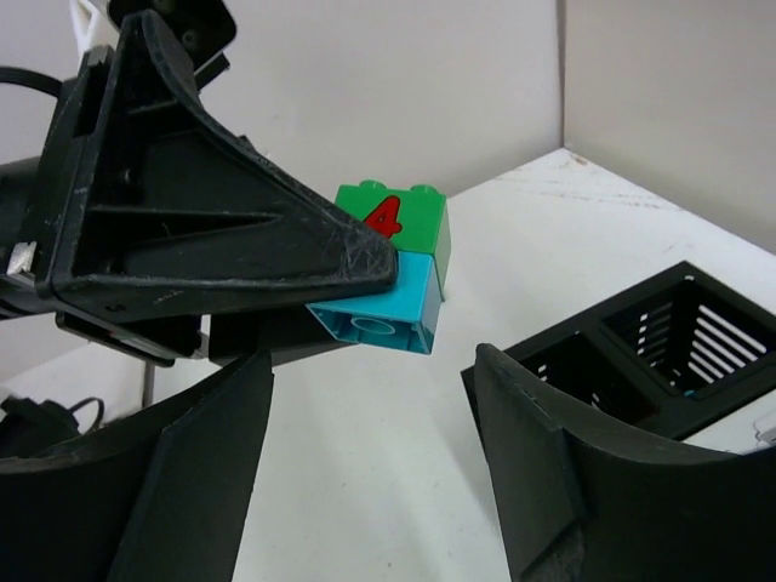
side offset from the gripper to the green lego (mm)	right: 11
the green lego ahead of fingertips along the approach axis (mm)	20
